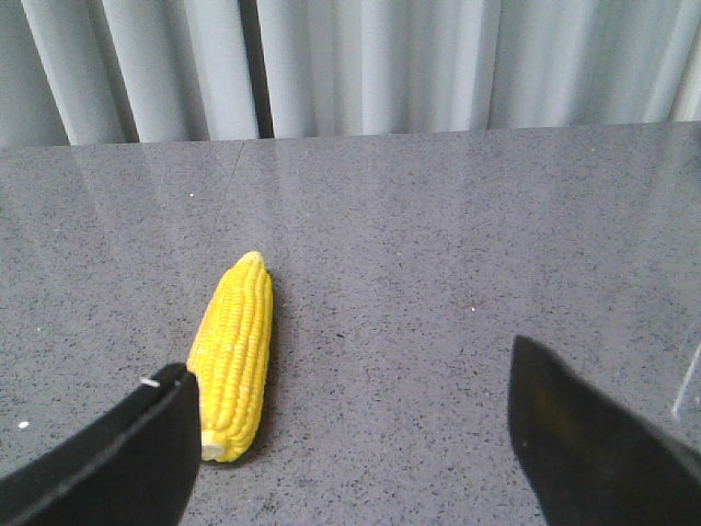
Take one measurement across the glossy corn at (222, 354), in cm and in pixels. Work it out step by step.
Real size: about 4.7 cm
Edges: (191, 350), (267, 361)
Apparent size = sqrt((267 - 191)^2 + (361 - 350)^2) = 77 px
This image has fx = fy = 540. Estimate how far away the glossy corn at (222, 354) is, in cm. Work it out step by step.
Depth = focal length * real size / apparent size = 540 * 4.7 / 77 = 33.0 cm
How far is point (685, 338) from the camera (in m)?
0.389
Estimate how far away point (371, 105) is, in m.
0.688
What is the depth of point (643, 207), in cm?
53.0
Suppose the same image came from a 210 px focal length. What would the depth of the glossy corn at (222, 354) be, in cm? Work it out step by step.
Depth = focal length * real size / apparent size = 210 * 4.7 / 77 = 12.8 cm
